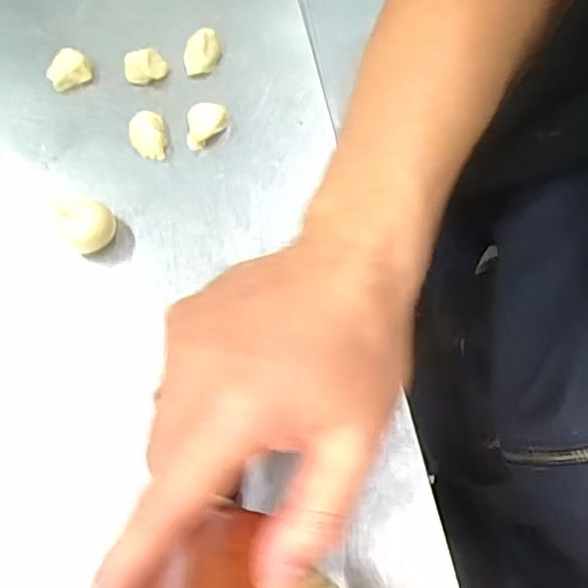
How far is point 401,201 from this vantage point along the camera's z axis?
0.812 feet

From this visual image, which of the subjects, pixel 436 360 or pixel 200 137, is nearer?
pixel 200 137

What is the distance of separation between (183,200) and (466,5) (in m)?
0.197

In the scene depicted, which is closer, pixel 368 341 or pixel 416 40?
pixel 368 341

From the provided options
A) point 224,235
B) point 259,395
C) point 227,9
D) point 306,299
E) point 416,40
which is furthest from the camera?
point 227,9

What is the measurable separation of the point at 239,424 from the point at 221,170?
223 mm

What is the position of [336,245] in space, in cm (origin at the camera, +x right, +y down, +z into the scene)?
(1.7, -2.0, 24.4)

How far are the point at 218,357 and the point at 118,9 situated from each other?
1.034ft

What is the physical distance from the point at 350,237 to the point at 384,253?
0.60 inches

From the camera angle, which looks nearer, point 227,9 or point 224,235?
point 224,235

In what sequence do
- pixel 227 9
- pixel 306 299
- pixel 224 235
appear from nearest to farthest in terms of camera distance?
pixel 306 299 → pixel 224 235 → pixel 227 9

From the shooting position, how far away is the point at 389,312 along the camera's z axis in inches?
9.07

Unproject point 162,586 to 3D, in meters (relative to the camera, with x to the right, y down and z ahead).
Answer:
(-0.046, 0.102, 0.212)

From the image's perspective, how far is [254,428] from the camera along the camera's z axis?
0.674ft

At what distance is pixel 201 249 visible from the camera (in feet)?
1.237

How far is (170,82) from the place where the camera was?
0.408 meters

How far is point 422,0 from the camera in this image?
0.924 feet

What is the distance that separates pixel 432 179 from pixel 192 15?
0.262 meters

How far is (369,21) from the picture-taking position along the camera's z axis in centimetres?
169.0

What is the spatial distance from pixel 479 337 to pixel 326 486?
0.234m

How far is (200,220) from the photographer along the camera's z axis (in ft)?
1.242

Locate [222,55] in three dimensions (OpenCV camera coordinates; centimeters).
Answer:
(-4.8, -16.1, 40.9)

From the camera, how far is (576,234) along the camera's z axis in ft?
1.036
